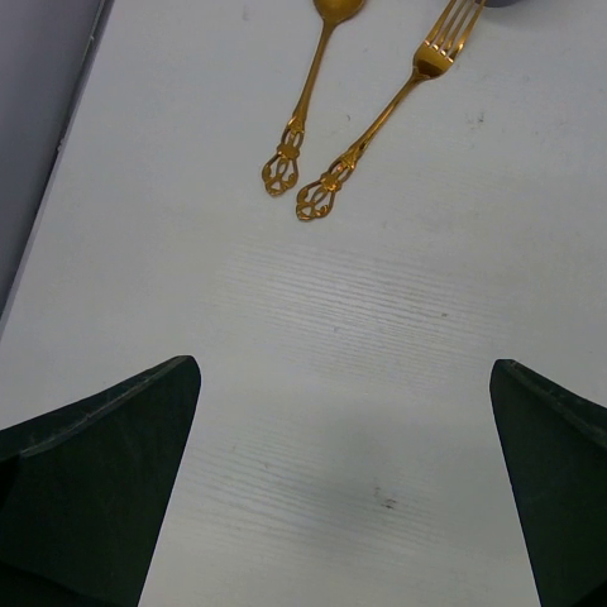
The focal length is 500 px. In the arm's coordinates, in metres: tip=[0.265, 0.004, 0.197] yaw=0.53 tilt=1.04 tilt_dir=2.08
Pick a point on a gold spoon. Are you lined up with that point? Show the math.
Gold spoon: pixel (280, 173)
Going straight down, the gripper lands at: (349, 380)
Error right in the picture ~ -0.049 m
Error up in the picture ~ 0.144 m
Picture right, in the arm's axes = (cos(yaw), sin(yaw)) = (cos(0.53), sin(0.53)) = (0.863, 0.506)
Picture up, in the arm's axes = (-sin(yaw), cos(yaw)) = (-0.506, 0.863)
Move = error right * picture right + error up * picture up = -0.049 * (0.863, 0.506) + 0.144 * (-0.506, 0.863) = (-0.115, 0.099) m
Goal = tip + move = (0.265, 0.004) + (-0.115, 0.099) = (0.150, 0.103) m
Length of the move = sqrt((-0.115)**2 + 0.099**2) = 0.152 m
Lined up (within 0.02 m)? 0.152 >= 0.02, so no
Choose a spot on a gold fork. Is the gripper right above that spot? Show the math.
Gold fork: pixel (445, 41)
Going straight down, the gripper lands at: (349, 380)
Error right in the picture ~ 0.069 m
Error up in the picture ~ 0.242 m
Picture right, in the arm's axes = (cos(yaw), sin(yaw)) = (cos(0.53), sin(0.53)) = (0.863, 0.506)
Picture up, in the arm's axes = (-sin(yaw), cos(yaw)) = (-0.506, 0.863)
Move = error right * picture right + error up * picture up = 0.069 * (0.863, 0.506) + 0.242 * (-0.506, 0.863) = (-0.063, 0.244) m
Goal = tip + move = (0.265, 0.004) + (-0.063, 0.244) = (0.202, 0.248) m
Length of the move = sqrt((-0.063)**2 + 0.244**2) = 0.252 m
Lined up (within 0.02 m)? 0.252 >= 0.02, so no
